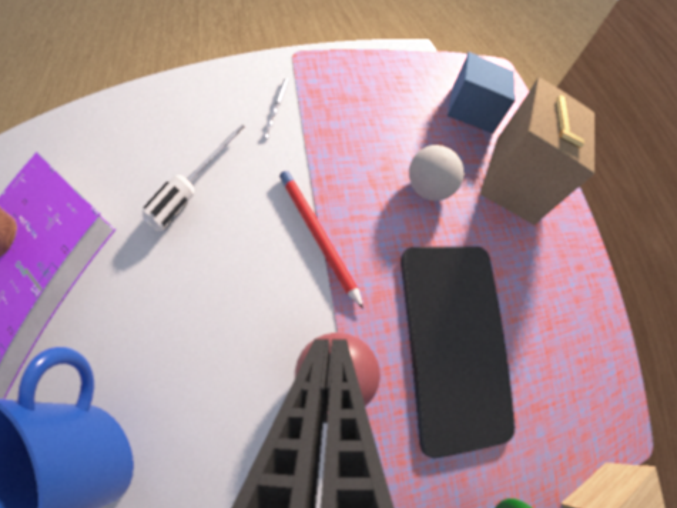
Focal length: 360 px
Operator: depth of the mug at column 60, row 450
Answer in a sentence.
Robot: The camera is 12.1cm from the mug at column 60, row 450.
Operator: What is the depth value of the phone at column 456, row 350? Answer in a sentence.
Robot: The depth is 22.9cm.
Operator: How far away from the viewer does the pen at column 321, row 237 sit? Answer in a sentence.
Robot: The pen at column 321, row 237 sits about 25.0cm away.
